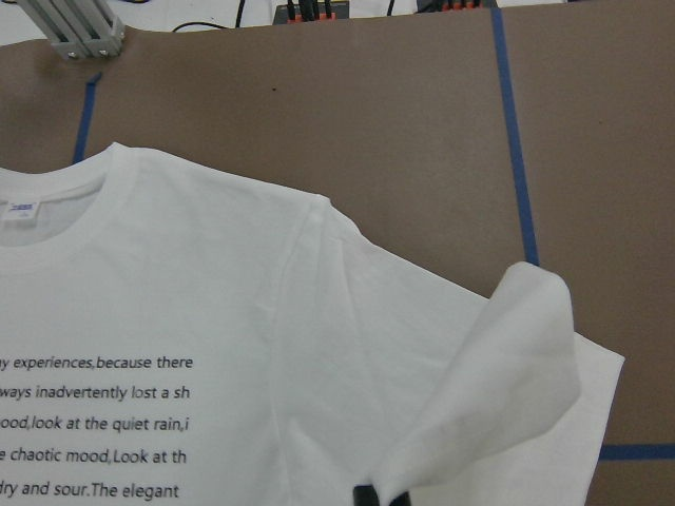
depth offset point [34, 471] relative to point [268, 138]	-94 mm
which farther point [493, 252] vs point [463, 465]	Point [493, 252]
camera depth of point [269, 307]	395 mm
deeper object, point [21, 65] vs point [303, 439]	Point [21, 65]
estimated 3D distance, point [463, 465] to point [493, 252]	205 mm
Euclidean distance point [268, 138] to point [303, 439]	264 mm
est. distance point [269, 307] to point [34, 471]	210 mm
